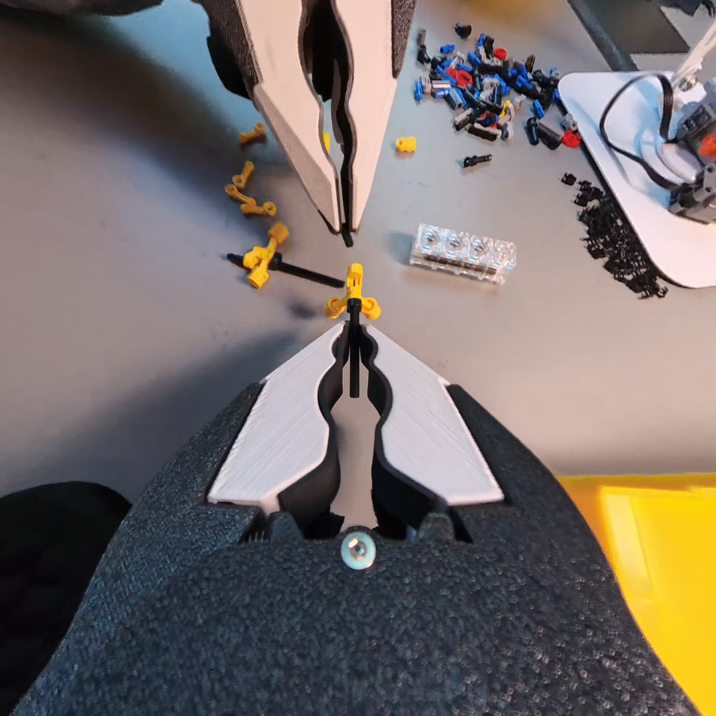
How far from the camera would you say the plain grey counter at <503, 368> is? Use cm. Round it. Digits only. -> 19
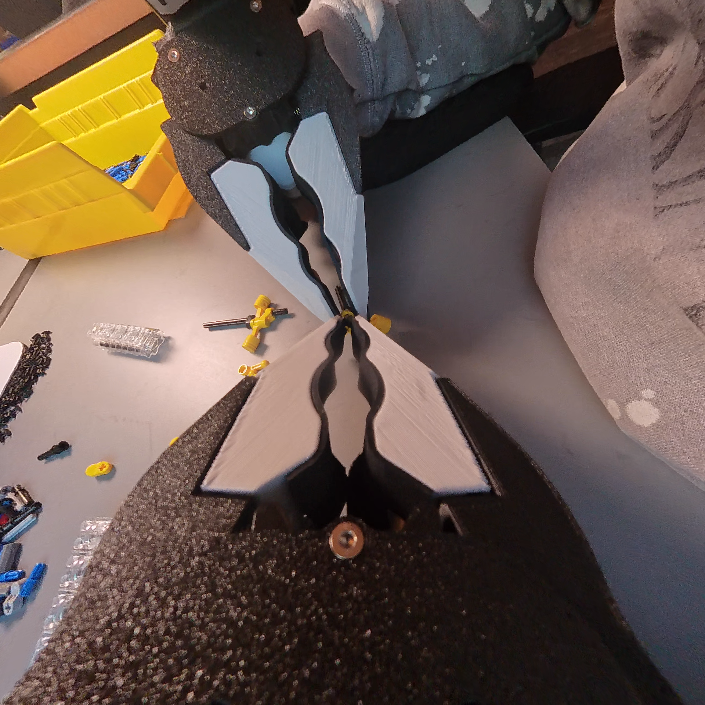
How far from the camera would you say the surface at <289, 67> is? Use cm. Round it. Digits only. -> 13
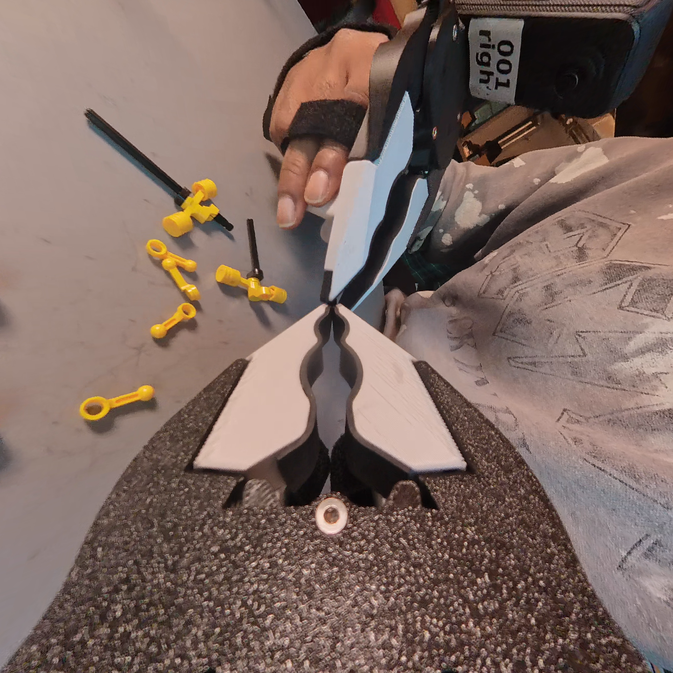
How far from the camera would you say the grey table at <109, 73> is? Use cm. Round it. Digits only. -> 14
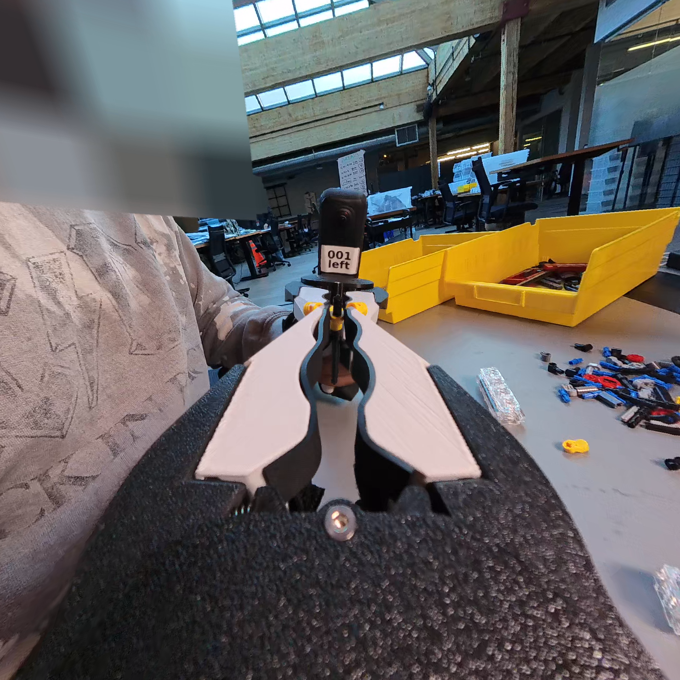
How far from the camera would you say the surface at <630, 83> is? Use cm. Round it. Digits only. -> 382
